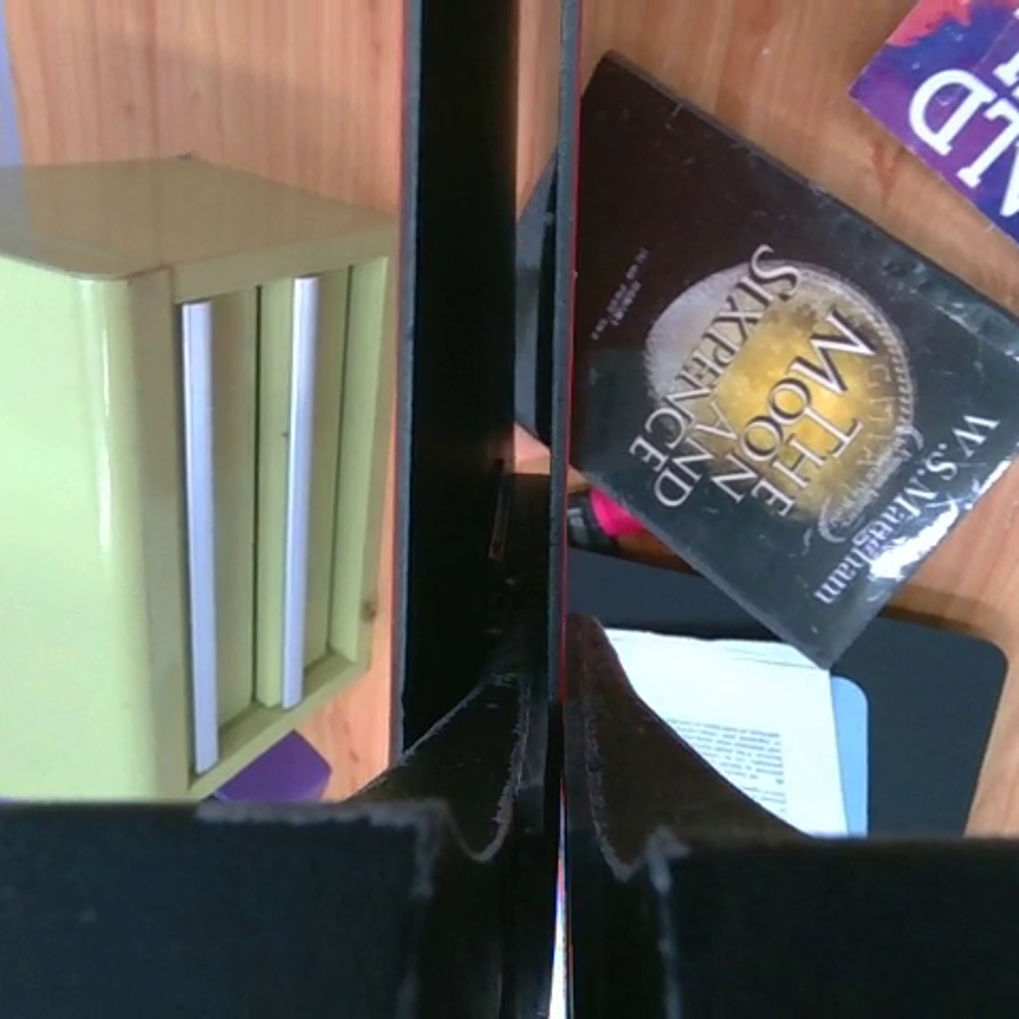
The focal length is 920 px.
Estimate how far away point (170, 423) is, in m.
0.353
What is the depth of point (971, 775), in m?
0.396
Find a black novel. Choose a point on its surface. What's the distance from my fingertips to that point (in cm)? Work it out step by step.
Where the fingertips would meet: pixel (557, 626), depth ≈ 14.9 cm
Black novel: pixel (816, 393), depth ≈ 35.0 cm
Forward = object depth − fingertip depth = 35.0 − 14.9 = 20.1 cm
Right of the fingertips ≈ 9.7 cm
Down from the fingertips ≈ -6.5 cm
Distance = √(forward² + right² + down²) = √(20.1² + 9.7² + (-6.5)²) = 23.2 cm
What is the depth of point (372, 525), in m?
0.517
